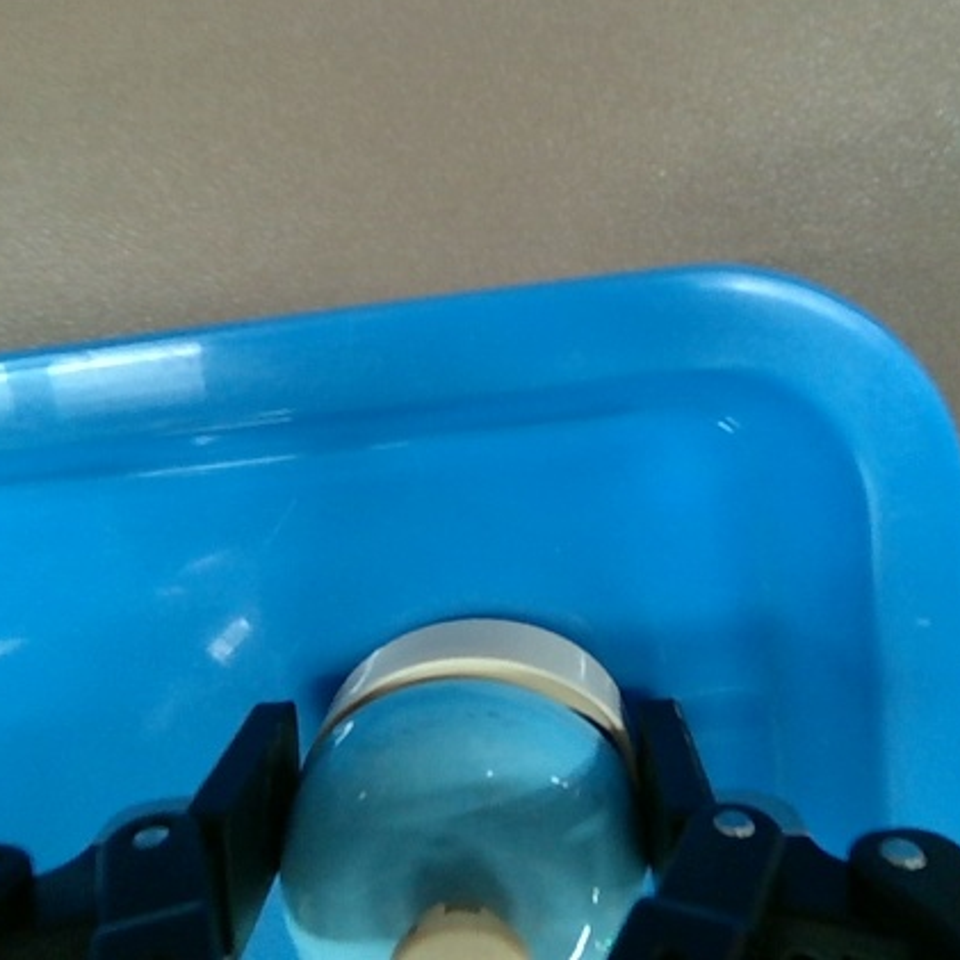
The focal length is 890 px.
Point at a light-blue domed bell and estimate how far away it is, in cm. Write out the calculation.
Position in the image: (461, 780)
Endpoints: (299, 788), (637, 788)
Span in pixels = 637 - 299 = 338 px
True span ≈ 5.2 cm
Depth = focal length · true span / span in pixels = 890 · 5.2 / 338 = 13.7 cm
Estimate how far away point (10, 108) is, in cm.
15.0
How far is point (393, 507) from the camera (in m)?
0.16
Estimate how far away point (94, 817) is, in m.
0.17
